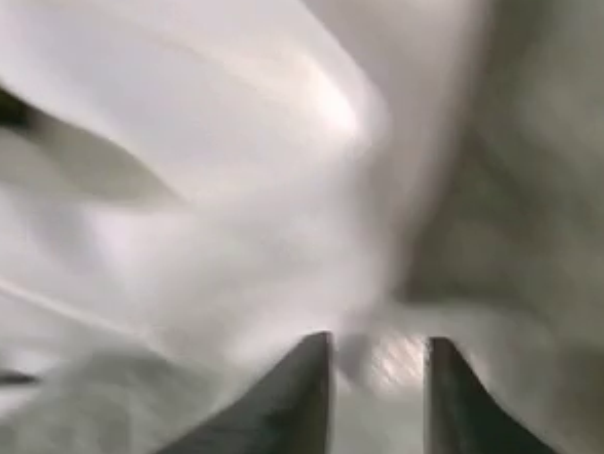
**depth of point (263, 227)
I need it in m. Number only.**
0.163

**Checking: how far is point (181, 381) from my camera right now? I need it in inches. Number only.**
9.3

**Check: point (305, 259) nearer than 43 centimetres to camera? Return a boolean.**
true

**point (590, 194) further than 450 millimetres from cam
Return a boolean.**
false

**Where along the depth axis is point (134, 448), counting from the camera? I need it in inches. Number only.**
9.7

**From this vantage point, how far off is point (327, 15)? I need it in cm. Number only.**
15.1

